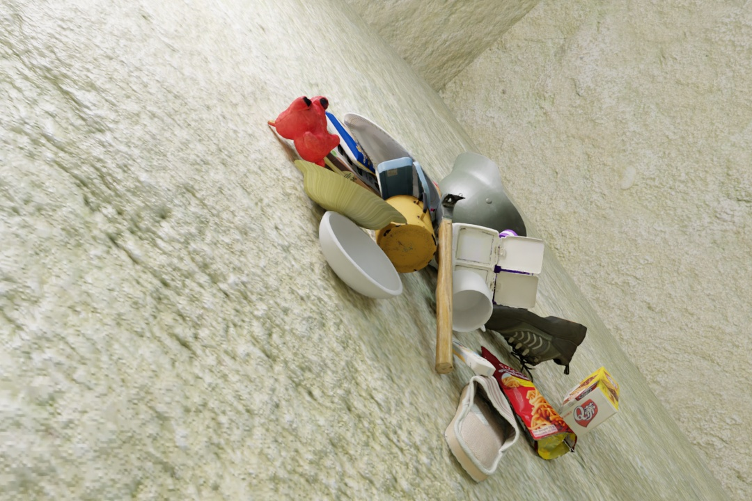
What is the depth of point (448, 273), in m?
0.99
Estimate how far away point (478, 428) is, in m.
0.86
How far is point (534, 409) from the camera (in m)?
1.08
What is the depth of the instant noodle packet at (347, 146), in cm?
116.0
